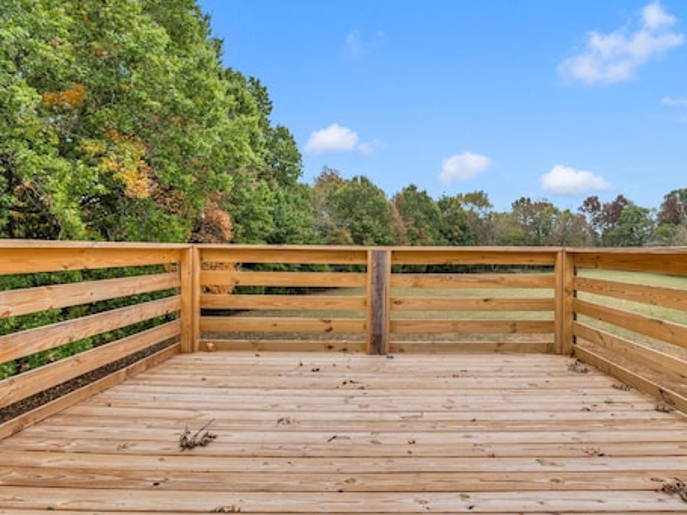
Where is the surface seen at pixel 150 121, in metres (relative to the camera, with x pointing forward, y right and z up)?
(8.15, -3.42, 2.44)

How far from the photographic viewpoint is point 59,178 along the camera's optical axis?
6.49 metres

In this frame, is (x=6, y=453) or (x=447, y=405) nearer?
(x=6, y=453)

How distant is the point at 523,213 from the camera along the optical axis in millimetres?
31111

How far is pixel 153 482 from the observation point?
1.74 metres

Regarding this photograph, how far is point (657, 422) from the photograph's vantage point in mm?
2154

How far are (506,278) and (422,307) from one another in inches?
30.5

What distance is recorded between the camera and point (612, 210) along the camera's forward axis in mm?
41077

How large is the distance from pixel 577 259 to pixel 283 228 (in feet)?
36.3

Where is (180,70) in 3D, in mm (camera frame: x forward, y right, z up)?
(8348, -2970, 3470)

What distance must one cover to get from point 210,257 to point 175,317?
641 millimetres

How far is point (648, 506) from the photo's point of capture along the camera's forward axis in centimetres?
143

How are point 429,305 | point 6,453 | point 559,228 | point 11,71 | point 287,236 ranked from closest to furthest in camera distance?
1. point 6,453
2. point 429,305
3. point 11,71
4. point 287,236
5. point 559,228

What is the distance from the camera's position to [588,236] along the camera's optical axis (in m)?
32.9

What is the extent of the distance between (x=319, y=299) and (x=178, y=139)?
18.6 feet

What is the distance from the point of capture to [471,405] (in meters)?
2.48

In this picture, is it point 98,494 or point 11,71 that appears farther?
point 11,71

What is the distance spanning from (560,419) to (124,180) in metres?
7.31

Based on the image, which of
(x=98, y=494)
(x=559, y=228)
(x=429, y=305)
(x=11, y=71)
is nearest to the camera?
(x=98, y=494)

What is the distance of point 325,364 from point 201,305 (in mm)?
1305

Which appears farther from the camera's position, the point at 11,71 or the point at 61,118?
the point at 61,118

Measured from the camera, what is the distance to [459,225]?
91.8 ft

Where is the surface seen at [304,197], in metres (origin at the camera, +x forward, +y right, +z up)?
(16.81, -1.42, 2.32)
